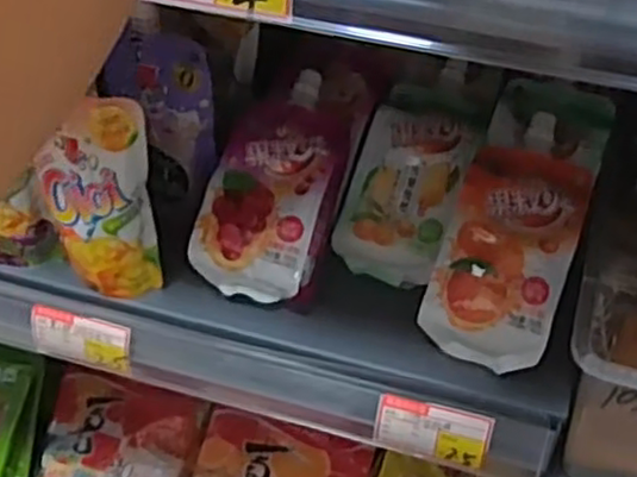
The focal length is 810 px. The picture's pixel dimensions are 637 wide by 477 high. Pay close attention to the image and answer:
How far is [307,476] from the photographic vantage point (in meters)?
0.80

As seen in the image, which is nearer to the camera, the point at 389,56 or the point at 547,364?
the point at 547,364

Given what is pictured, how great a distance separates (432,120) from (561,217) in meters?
0.12

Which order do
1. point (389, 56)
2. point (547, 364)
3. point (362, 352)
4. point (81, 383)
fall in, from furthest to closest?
point (81, 383) → point (389, 56) → point (362, 352) → point (547, 364)

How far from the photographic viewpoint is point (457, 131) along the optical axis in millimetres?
555

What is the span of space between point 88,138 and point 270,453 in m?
0.43

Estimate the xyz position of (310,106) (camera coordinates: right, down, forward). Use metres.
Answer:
(-0.005, -0.092, 0.573)

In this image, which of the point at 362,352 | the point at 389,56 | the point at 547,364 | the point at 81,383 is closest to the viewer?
the point at 547,364

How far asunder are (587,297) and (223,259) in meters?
0.23

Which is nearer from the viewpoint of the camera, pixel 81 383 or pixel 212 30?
pixel 212 30

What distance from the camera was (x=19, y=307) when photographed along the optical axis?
0.57 metres

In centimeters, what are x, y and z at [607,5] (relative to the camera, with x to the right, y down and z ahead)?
(10.5, -8.5, 29.1)

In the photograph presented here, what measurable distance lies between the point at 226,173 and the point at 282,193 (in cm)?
4.6

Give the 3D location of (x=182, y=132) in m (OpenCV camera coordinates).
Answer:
(-0.091, -0.071, 0.557)

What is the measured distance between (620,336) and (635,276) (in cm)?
4.9

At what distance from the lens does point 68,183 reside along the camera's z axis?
505mm

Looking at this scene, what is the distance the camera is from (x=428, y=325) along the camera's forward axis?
0.50 meters

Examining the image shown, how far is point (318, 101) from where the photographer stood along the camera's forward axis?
0.58m

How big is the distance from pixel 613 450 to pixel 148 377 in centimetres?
32.6

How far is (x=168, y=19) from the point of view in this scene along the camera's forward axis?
56.7cm

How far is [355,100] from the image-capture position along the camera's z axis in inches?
22.83

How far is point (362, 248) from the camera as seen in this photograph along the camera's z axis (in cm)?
55.5
